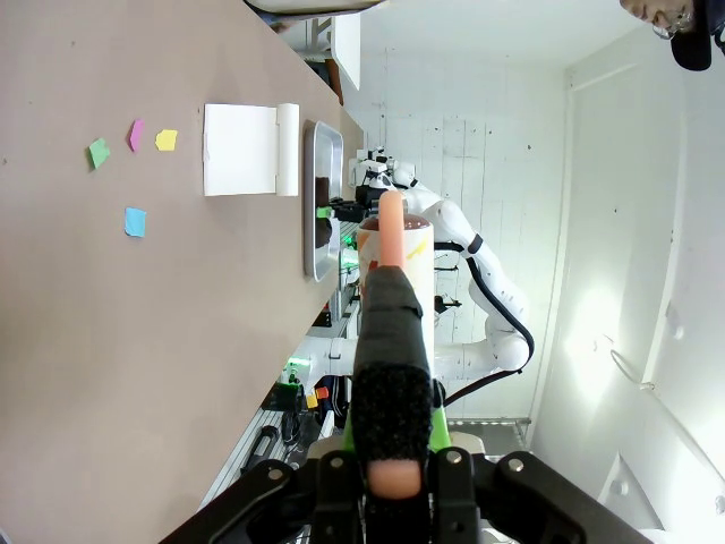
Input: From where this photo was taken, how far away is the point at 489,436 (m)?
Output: Roughly 4.066 m.
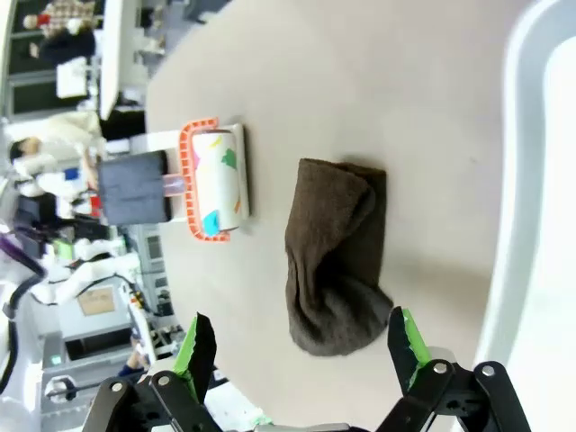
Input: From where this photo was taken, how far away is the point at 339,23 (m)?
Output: Roughly 0.217 m.
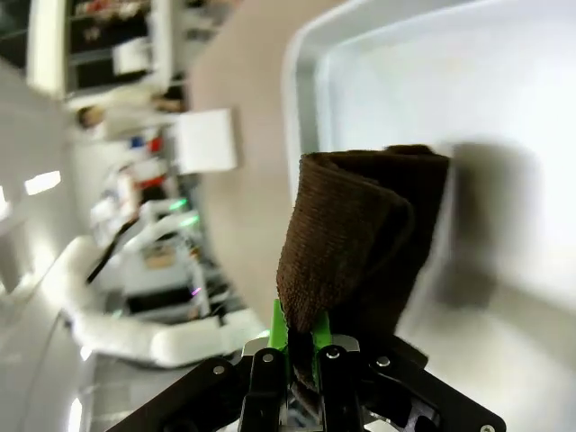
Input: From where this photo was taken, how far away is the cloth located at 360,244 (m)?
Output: Roughly 0.108 m.
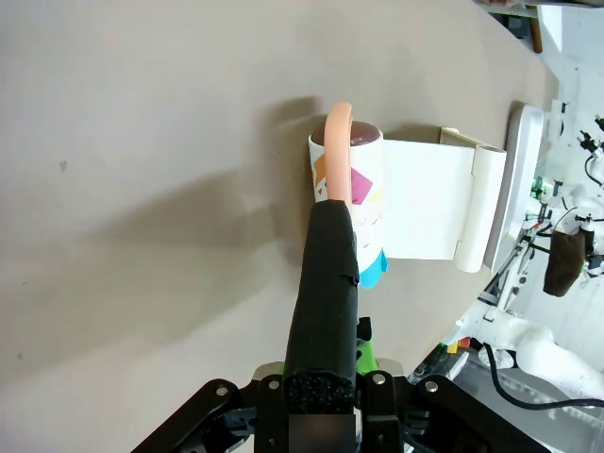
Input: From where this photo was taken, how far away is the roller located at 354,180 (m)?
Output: Roughly 0.180 m.
